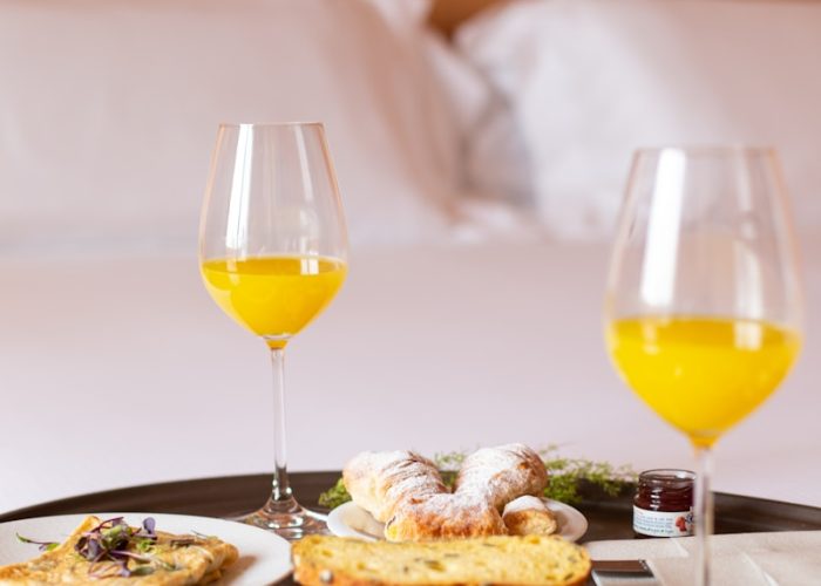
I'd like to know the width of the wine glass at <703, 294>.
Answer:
9.6 cm.
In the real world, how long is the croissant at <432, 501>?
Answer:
11.5 cm.
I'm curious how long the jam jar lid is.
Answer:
3.4 cm.
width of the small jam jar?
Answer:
4.1 cm.
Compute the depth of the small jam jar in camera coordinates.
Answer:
114.9 cm.
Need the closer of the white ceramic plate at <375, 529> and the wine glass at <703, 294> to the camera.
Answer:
The wine glass.
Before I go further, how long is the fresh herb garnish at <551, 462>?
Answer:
20.4 cm.
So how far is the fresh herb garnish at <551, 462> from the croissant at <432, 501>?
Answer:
17.1 cm.
